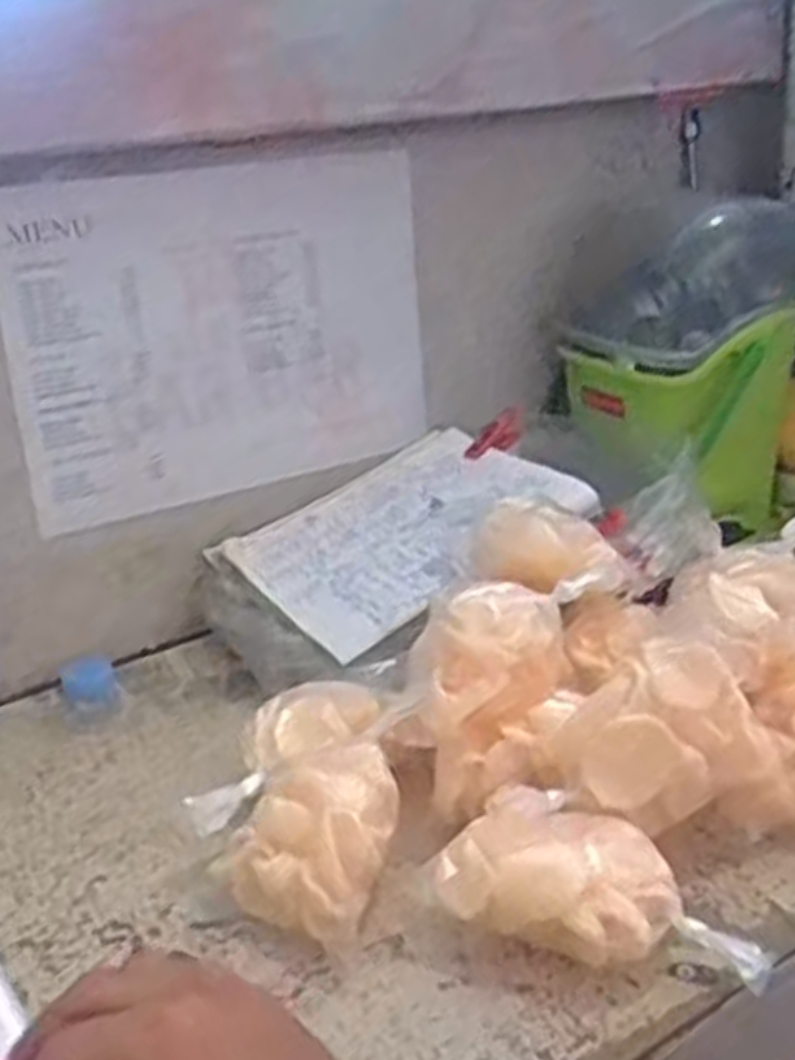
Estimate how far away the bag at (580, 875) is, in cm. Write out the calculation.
Edges: (443, 847), (773, 964)
Real size ≈ 14.7 cm
Size in pixels = √((773 − 443)² + (964 − 847)²) = 350 px
Focal length ≈ 1160 px
Distance = focal length × real size / size in pixels = 1160 × 14.7 / 350 = 48.7 cm
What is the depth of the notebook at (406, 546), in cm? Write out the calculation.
Edges: (218, 551), (597, 494)
Real size ≈ 24.9 cm
Size in pixels = √((597 − 218)² + (551 − 494)²) = 383 px
Distance = focal length × real size / size in pixels = 1160 × 24.9 / 383 = 75.4 cm
